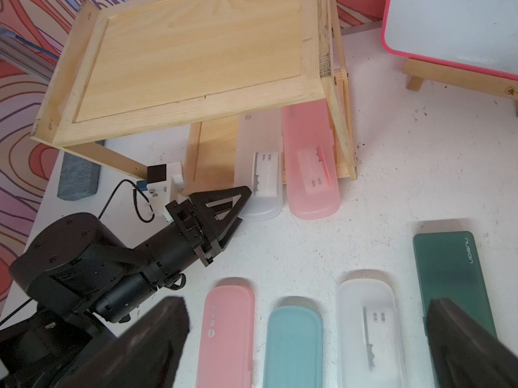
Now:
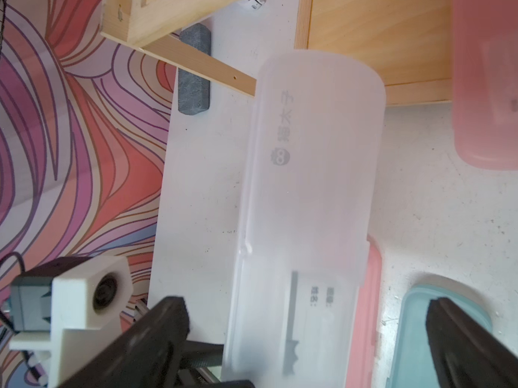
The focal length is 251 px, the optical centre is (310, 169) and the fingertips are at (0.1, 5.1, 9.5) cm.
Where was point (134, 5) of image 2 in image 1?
[64, 120]
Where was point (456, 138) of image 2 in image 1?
[289, 203]
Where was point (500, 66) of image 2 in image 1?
[305, 163]
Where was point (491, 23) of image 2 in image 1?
[300, 143]
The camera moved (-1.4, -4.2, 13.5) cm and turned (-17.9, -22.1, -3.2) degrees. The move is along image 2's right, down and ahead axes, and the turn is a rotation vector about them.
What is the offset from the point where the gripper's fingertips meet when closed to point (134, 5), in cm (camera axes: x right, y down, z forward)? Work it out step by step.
Same point in image 1: (64, 120)
Lens distortion: small
Corrected for the turn = (64, 120) rotated by (17.9, 22.1, 3.2) degrees = (197, 44)
Parallax in x = 197 - 134 = 63 px
Pixels from centre = 197 - 310 = -113 px
Depth = (focal length * move right - pixels from centre * move ahead) / parallax = (251 * (-1.4) - (-113) * 13.5) / 63 = (-351.4 - (-1525.5)) / 63 = 1174.1 / 63 = 18.6 cm
Right of the camera ≈ -13.0 cm
Down from the camera ≈ -11.3 cm
Offset = (right, down, depth) - fingertips = (-13.0, -11.3, 18.6) - (0.1, 5.1, 9.5) = (-13.1, -16.4, 9.1) cm
Between the fingers? no
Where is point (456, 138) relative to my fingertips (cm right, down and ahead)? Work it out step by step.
Same point in image 1: (289, 203)
Lens distortion: small
Corrected for the turn = (289, 203) rotated by (17.9, 22.1, 3.2) degrees = (390, 124)
Parallax in x = 390 - 456 = -66 px
Pixels from centre = 390 - 310 = 80 px
Depth = (focal length * move right - pixels from centre * move ahead) / parallax = (251 * (-1.4) - 80 * 13.5) / (-66) = (-351.4 - 1080) / (-66) = -1431.4 / (-66) = 21.7 cm
Right of the camera ≈ 12.6 cm
Down from the camera ≈ -2.5 cm
Offset = (right, down, depth) - fingertips = (12.6, -2.5, 21.7) - (0.1, 5.1, 9.5) = (12.5, -7.6, 12.2) cm
Between the fingers? no
